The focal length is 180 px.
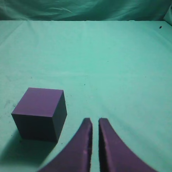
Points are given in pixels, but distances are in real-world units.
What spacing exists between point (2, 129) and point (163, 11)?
0.624 meters

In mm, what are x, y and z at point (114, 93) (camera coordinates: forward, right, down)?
(330, 53, 14)

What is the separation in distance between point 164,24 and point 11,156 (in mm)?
589

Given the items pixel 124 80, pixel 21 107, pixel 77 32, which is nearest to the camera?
pixel 21 107

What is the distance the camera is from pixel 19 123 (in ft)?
0.795

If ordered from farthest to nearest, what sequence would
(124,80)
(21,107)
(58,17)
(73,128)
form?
1. (58,17)
2. (124,80)
3. (73,128)
4. (21,107)

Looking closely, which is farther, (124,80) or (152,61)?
(152,61)

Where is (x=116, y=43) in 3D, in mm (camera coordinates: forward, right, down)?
(498, 89, -123)

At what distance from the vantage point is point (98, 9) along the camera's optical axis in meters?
0.637

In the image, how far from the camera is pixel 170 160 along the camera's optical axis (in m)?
0.224

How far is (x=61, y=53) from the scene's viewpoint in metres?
0.463

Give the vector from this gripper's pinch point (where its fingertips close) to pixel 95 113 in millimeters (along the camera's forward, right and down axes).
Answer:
(169, 11, 25)

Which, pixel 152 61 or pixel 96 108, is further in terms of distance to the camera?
pixel 152 61

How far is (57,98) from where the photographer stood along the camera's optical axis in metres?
0.251

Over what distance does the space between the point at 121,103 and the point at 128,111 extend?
2.2cm

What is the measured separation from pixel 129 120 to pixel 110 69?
0.150 m

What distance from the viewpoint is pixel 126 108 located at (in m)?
0.299

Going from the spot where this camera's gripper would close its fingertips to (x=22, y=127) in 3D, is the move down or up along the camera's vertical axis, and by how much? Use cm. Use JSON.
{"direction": "down", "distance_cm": 3.5}

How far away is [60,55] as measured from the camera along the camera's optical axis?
1.486 ft

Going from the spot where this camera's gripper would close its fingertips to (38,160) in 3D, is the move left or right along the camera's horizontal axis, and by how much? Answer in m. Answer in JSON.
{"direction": "left", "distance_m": 0.066}

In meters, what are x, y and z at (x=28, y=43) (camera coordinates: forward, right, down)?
(0.518, -0.165, -0.124)

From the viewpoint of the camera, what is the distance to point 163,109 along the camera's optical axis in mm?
292

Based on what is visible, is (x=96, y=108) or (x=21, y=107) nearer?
(x=21, y=107)

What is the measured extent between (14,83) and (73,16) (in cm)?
40.9

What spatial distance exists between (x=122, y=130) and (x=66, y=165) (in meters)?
0.209

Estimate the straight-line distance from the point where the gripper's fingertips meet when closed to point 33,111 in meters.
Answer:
0.133

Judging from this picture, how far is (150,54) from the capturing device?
437mm
